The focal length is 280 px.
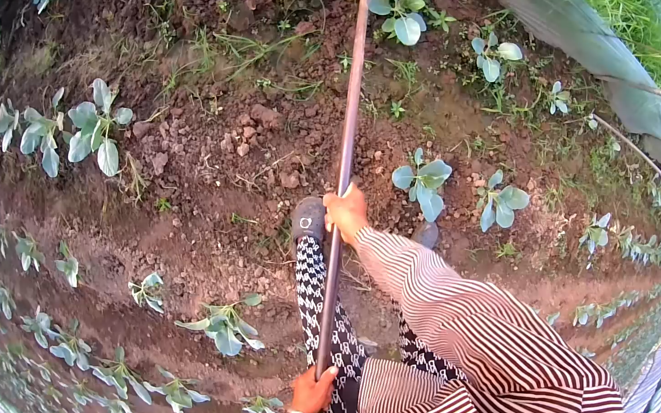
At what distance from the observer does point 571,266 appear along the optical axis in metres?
1.251

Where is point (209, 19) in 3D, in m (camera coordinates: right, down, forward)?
(-0.424, -0.636, 0.729)

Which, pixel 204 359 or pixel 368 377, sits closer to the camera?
pixel 368 377

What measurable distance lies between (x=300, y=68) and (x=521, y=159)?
1011mm

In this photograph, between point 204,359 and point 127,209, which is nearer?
point 127,209

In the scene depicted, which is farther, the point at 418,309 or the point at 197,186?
the point at 197,186

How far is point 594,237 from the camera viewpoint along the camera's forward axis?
3.252ft

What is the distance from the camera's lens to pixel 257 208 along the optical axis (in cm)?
101.2

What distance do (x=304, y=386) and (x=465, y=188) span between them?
3.044ft

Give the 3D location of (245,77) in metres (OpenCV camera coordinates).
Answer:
(-0.297, -0.443, 0.856)

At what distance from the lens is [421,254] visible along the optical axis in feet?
1.292

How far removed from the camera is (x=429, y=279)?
14.00 inches

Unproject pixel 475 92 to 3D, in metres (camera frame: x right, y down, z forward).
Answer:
(0.581, -0.460, 0.944)

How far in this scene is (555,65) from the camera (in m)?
0.821

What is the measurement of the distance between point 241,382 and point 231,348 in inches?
14.82

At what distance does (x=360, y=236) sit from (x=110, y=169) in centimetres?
85.5

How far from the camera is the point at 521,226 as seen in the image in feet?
3.485

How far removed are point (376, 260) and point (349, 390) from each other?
0.965ft

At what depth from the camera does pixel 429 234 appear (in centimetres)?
106.8

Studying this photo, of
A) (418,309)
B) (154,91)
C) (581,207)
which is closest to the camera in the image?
(418,309)

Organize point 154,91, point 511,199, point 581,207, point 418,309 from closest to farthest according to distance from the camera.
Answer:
point 418,309
point 154,91
point 511,199
point 581,207

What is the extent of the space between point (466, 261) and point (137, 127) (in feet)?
4.768

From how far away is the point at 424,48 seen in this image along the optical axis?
84.4cm
